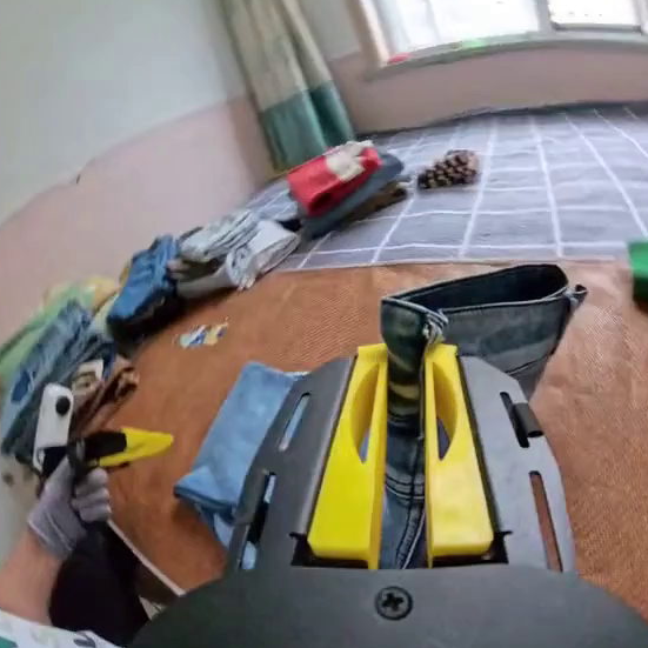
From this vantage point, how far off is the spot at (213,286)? 98.1 cm
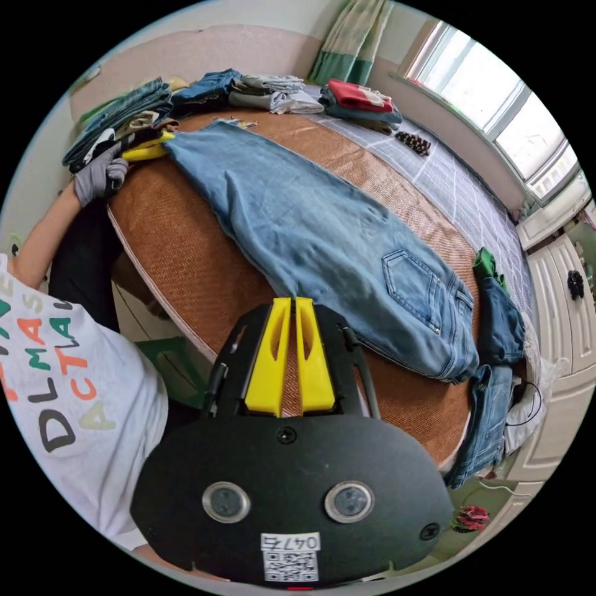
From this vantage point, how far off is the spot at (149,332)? 65.6 cm
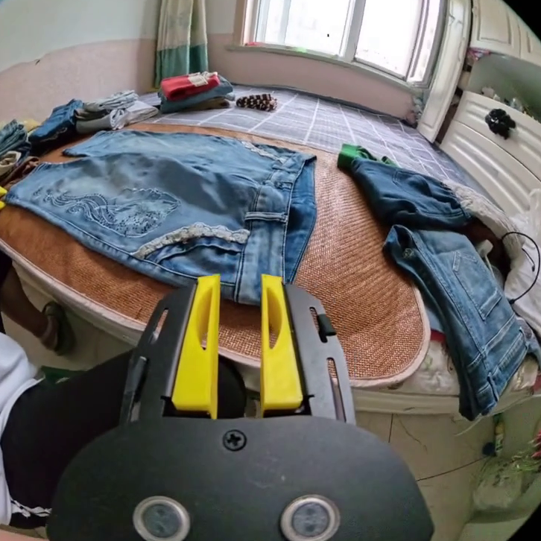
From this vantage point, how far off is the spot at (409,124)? 155.4 cm
